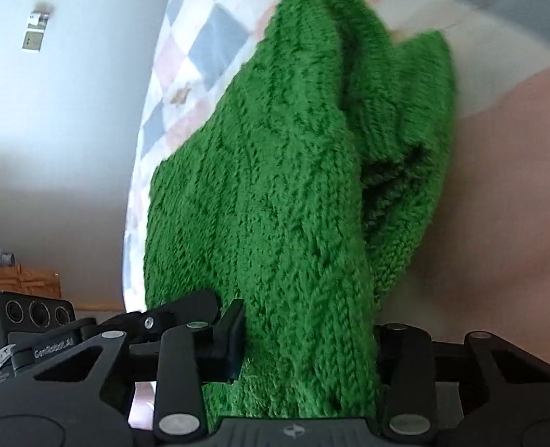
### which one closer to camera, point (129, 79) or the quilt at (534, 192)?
The quilt at (534, 192)

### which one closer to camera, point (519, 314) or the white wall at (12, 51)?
Point (519, 314)

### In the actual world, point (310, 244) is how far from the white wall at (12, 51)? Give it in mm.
1751 mm

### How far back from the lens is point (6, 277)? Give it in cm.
125 cm

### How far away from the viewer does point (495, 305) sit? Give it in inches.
5 in

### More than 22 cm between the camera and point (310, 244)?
Nope

